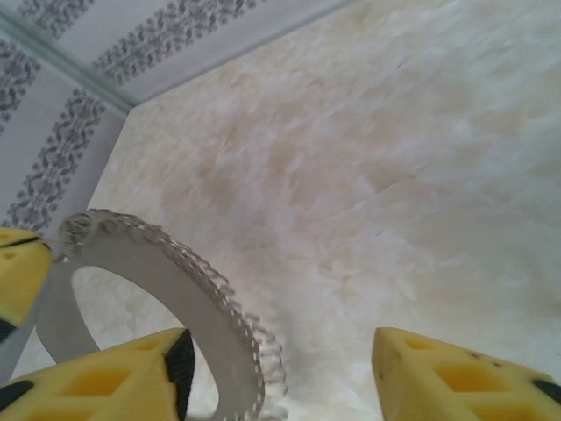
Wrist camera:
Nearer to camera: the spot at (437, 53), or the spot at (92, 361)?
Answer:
The spot at (92, 361).
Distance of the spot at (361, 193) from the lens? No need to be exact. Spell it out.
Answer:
Twelve inches.
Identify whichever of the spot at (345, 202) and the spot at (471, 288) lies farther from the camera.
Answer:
The spot at (345, 202).
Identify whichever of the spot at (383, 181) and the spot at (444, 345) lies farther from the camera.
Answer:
The spot at (383, 181).
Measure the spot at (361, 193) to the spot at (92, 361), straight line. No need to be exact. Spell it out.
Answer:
Ten inches.
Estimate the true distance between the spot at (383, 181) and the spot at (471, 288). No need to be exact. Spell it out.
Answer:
Four inches.
